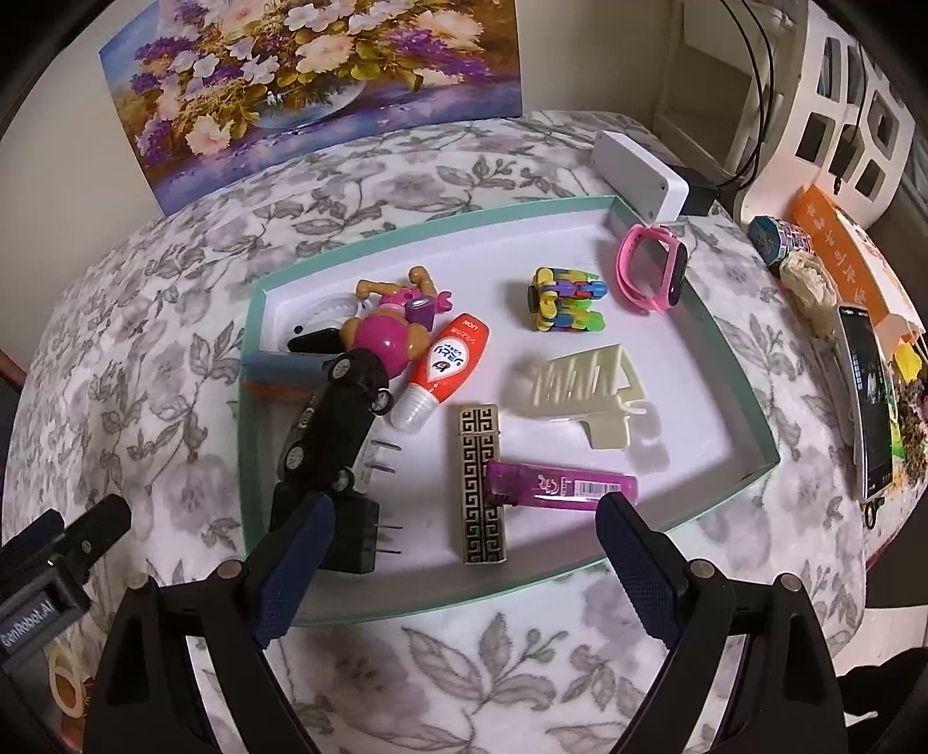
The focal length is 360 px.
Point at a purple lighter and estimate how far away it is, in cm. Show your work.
Position in the image: (510, 482)
Endpoints: (558, 508), (563, 468)
Span in pixels = √((563 - 558)² + (508 - 468)²) = 40 px
True span ≈ 1.9 cm
Distance from the camera = focal length × true span / span in pixels = 360 × 1.9 / 40 = 17.1 cm
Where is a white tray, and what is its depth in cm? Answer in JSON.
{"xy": [703, 428], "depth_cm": 18.1}
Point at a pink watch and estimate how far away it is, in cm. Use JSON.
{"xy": [671, 283], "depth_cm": 18.4}
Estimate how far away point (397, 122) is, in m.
0.359
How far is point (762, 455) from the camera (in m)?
0.153
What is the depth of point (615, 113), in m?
0.374
